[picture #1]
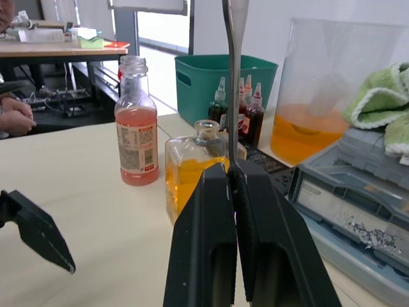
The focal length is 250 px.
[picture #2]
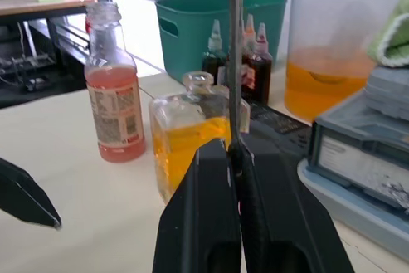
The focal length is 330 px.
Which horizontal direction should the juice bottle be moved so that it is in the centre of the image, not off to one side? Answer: right
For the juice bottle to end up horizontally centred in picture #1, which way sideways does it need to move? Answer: right
